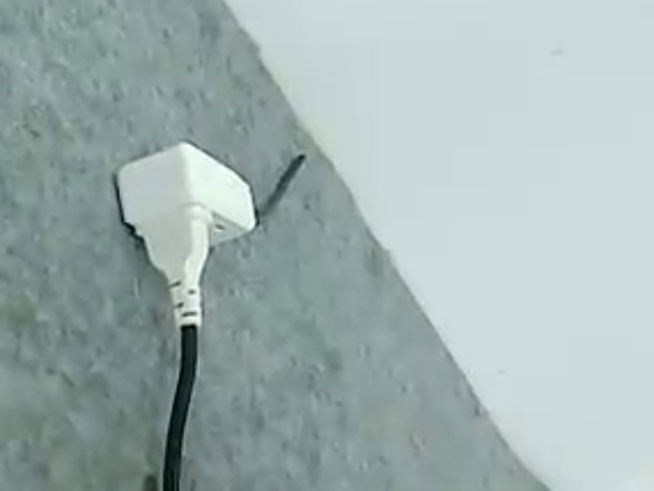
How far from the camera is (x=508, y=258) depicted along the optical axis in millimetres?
585

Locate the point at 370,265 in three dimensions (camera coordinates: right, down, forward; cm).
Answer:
(2.2, 1.0, 52.6)

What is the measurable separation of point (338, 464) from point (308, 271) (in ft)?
0.288

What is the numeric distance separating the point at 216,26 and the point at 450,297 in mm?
232

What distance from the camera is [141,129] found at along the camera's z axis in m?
0.361

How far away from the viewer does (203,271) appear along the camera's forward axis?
1.196 feet

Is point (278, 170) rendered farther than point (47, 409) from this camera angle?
Yes

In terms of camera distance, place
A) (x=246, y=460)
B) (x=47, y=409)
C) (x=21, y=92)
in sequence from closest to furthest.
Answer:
(x=47, y=409) → (x=21, y=92) → (x=246, y=460)

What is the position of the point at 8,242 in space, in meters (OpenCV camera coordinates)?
(-0.085, -0.001, 0.273)

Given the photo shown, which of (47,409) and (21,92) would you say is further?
(21,92)

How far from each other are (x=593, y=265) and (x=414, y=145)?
133 mm

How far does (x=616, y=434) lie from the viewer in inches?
27.59

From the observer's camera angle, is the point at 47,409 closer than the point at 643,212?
Yes

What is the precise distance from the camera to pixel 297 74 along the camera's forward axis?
50.2 centimetres

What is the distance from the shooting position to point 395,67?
50.0 cm

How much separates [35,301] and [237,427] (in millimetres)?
100

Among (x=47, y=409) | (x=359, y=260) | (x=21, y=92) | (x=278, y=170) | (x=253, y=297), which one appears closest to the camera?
(x=47, y=409)

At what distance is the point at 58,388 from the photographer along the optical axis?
0.270m

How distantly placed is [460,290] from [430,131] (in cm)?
11.5

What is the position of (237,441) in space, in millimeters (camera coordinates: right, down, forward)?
(-30, 66, 345)

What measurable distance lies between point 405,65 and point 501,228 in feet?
0.387

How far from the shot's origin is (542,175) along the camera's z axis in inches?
21.42

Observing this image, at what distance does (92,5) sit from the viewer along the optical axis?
1.179 feet
